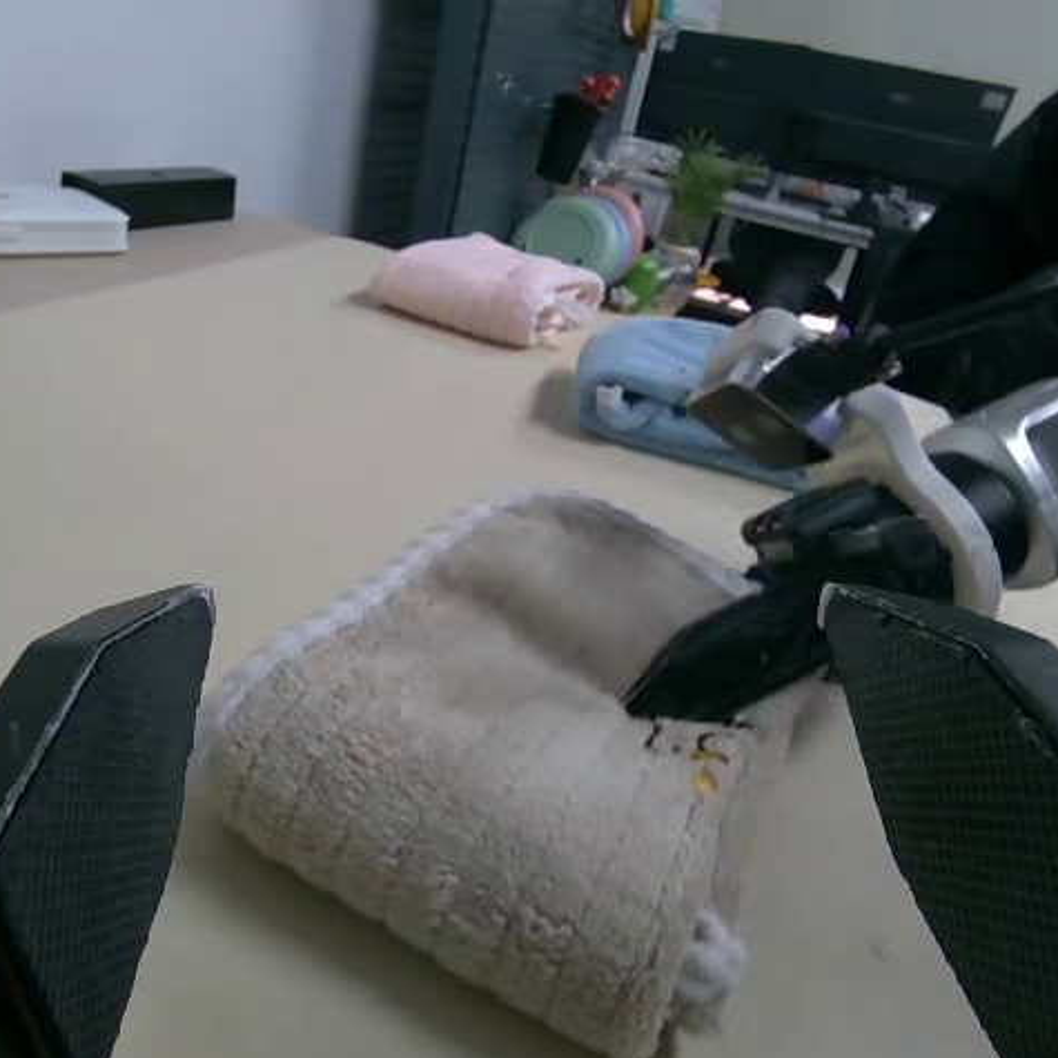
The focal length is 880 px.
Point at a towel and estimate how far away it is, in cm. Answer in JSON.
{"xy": [482, 758], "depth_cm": 19.2}
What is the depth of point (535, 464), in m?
0.441
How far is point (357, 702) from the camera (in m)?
0.199
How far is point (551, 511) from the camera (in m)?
0.298
